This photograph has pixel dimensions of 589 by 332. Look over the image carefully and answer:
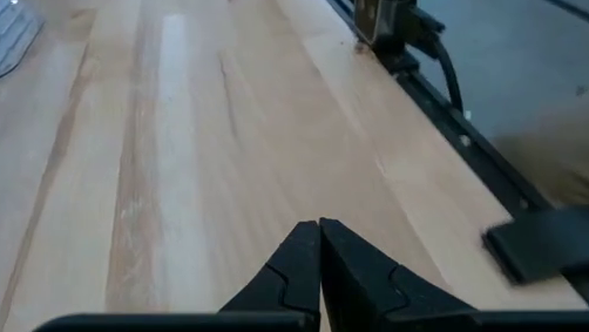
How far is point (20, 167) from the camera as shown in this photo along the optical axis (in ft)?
0.762

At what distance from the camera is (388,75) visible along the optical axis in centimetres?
27.5

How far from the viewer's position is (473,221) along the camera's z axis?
18.1cm

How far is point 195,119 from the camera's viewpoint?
25.5 centimetres

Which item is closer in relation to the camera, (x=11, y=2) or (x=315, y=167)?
(x=315, y=167)

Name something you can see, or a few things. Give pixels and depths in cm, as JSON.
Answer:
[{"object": "bench", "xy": [194, 123], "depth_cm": 25.2}]

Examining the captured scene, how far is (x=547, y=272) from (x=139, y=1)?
1.488ft

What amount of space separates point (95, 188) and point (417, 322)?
21.1 centimetres

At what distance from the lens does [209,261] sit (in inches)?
6.88

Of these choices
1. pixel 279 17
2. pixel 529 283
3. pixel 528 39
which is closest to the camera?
pixel 529 283

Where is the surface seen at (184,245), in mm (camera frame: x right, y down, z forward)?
(-53, 38, 181)

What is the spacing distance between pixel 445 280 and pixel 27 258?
196 millimetres

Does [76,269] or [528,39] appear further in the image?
[528,39]

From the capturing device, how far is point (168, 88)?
28.6cm

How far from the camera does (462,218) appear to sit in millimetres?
183

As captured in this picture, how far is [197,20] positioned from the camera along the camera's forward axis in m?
0.374

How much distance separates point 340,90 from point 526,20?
235.4 cm

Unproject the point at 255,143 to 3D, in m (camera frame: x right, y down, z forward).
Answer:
(-0.024, -0.014, 0.232)
